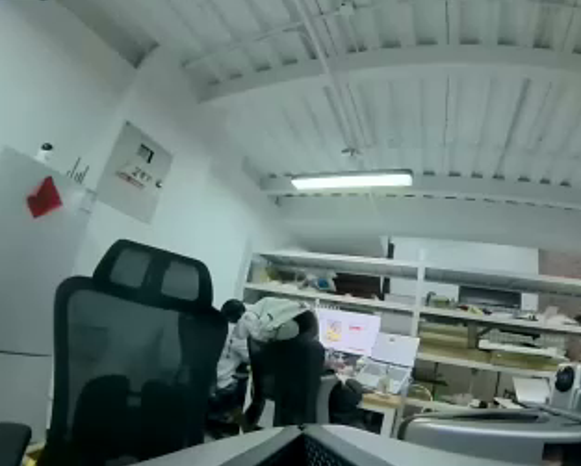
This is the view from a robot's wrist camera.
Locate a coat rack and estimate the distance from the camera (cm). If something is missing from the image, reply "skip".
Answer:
skip
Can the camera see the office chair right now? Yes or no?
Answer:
yes
